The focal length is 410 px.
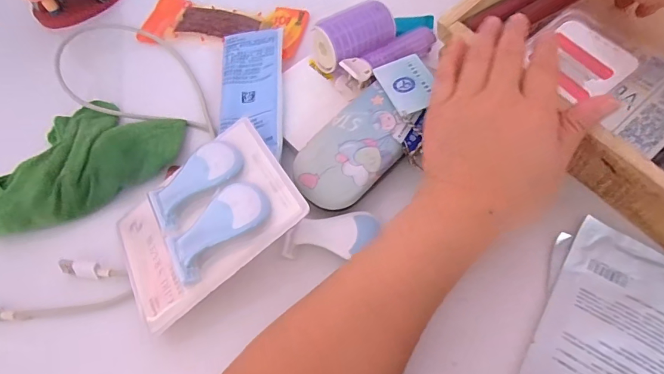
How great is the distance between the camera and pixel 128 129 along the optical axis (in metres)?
0.340

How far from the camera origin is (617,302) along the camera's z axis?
0.267 meters

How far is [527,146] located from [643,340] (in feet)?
0.478

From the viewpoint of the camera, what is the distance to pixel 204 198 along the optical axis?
0.949 feet

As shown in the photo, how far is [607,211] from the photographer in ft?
0.998

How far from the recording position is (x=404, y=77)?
32.8cm

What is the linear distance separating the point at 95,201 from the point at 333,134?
197mm

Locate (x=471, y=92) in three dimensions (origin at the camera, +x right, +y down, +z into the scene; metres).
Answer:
(0.091, -0.062, 0.265)

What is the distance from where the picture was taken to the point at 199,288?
26.8 cm

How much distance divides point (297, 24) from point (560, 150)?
0.931ft

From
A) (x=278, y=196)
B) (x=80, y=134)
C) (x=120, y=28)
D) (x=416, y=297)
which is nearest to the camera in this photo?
(x=416, y=297)

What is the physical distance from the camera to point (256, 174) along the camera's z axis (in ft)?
0.953

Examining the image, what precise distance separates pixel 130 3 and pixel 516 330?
0.509 metres

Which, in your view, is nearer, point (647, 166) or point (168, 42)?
point (647, 166)

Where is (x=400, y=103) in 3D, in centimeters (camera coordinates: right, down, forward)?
(5.3, -6.5, 31.4)

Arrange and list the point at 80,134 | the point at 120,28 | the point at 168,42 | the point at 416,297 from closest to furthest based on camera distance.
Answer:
the point at 416,297 < the point at 80,134 < the point at 168,42 < the point at 120,28

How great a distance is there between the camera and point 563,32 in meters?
0.321

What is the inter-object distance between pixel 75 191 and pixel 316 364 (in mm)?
240

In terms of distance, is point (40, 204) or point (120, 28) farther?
point (120, 28)

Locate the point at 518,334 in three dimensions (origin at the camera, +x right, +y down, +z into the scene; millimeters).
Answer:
(126, 100, 273)

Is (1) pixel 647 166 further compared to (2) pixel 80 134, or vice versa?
(2) pixel 80 134

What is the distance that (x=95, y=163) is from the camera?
330mm

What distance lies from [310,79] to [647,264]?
0.968 feet
